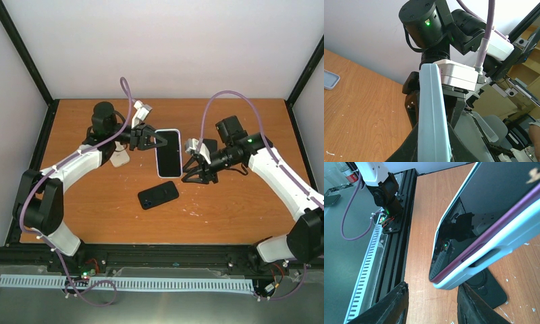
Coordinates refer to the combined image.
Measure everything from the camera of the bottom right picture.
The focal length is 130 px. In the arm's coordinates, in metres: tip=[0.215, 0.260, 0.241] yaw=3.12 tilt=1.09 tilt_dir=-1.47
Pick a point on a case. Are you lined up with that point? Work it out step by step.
Case: pixel (499, 243)
Spot straight below the gripper: (433, 287)
Gap right in the picture ≈ 0.037 m
Gap up in the picture ≈ 0.002 m
Picture right, in the arm's axes = (cos(yaw), sin(yaw)) = (cos(3.12), sin(3.12)) = (-1.000, 0.022)
Picture up, in the arm's axes = (-sin(yaw), cos(yaw)) = (-0.022, -1.000)
Move = gap right * picture right + gap up * picture up = 0.037 * (-1.000, 0.022) + 0.002 * (-0.022, -1.000) = (-0.037, -0.001) m
Target = tip + move = (0.215, 0.260) + (-0.037, -0.001) = (0.178, 0.259) m
Distance to move = sqrt((-0.037)^2 + (-0.001)^2) = 0.037 m
Lined up (within 0.02 m)? 0.037 >= 0.02, so no
